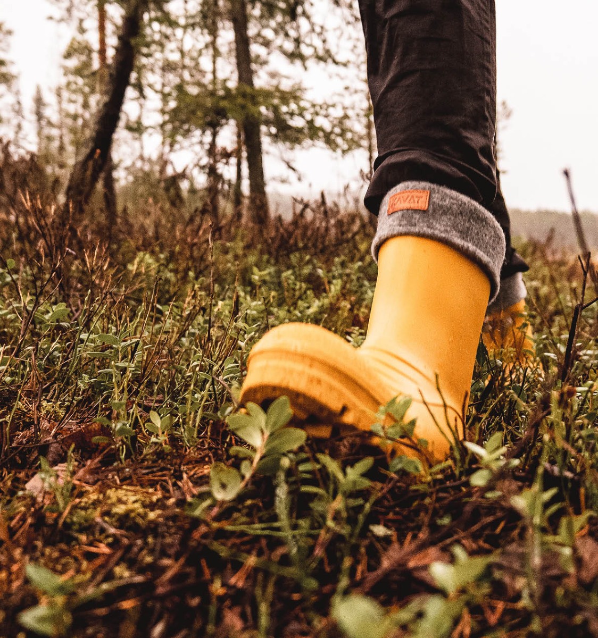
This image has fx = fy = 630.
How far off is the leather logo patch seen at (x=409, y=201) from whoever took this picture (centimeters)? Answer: around 70.2 centimeters
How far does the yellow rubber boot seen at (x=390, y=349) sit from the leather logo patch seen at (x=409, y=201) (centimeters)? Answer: around 16.8 centimeters
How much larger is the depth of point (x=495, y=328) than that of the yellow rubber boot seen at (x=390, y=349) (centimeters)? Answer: around 31.7 centimeters
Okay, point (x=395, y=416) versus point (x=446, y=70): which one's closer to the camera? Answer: point (x=395, y=416)
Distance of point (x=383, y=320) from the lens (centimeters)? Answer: around 69.3 centimeters
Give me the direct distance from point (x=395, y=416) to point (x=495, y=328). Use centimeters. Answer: around 44.7 centimeters
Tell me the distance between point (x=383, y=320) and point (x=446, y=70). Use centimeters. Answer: around 28.4 centimeters
